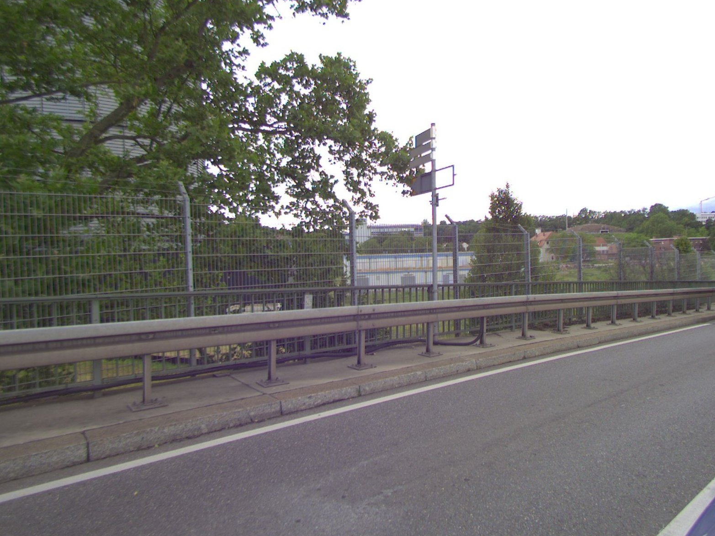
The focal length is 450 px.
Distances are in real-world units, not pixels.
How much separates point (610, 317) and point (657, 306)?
74.3 inches

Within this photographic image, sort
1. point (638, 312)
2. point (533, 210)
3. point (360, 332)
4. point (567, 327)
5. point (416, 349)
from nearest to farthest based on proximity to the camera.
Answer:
point (360, 332), point (567, 327), point (638, 312), point (533, 210), point (416, 349)

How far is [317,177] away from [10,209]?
6.10m

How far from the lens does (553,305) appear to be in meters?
8.83

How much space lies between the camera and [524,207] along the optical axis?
1398 cm

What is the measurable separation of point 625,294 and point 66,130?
39.7ft

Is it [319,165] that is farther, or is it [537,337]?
[319,165]

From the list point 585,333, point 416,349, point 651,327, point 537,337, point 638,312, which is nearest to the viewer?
point 537,337

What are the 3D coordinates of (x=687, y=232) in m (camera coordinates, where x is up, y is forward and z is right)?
(1.85, 23.92, 17.94)

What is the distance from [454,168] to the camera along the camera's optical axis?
284 inches

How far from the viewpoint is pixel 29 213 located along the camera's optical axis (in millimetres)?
5056

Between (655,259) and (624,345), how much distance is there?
317 inches

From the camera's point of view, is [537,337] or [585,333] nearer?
[537,337]

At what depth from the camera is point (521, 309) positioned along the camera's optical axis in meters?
8.17

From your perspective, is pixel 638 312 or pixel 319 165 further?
pixel 638 312

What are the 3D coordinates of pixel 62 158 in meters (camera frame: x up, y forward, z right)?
(1.51, 6.64, -4.21)

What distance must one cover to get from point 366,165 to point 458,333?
14.1 feet

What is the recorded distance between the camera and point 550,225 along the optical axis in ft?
36.4

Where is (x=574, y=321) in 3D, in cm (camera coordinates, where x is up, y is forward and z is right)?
(-124, 1069, 521)

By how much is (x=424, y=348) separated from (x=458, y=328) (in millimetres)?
21714

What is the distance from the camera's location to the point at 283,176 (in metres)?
11.2

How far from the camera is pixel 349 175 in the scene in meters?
12.4

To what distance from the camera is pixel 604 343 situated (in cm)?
883
